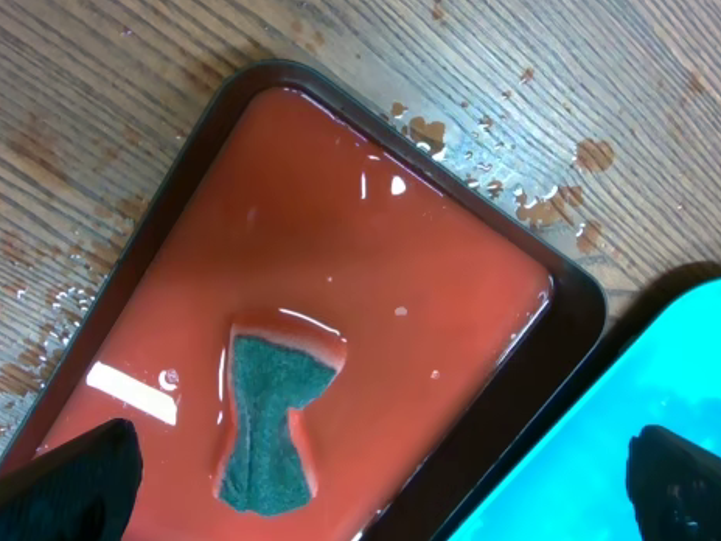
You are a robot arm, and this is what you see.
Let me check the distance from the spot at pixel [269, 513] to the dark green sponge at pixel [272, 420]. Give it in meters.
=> Close to 0.051 m.
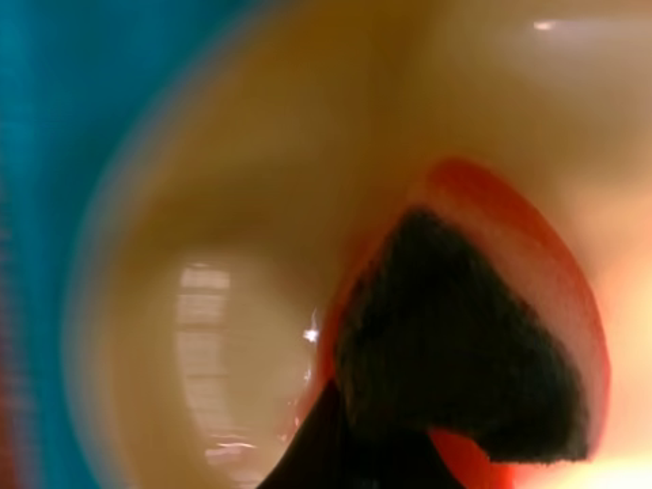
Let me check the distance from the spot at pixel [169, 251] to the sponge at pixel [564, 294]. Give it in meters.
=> Close to 0.085 m.
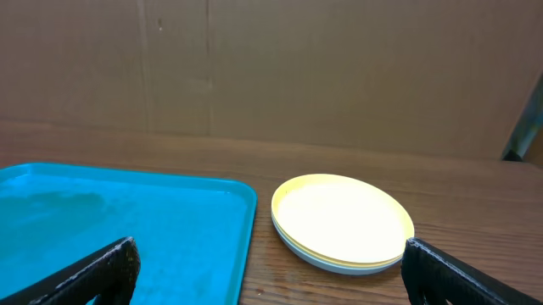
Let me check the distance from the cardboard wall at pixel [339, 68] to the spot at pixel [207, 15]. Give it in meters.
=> Close to 0.285 m.
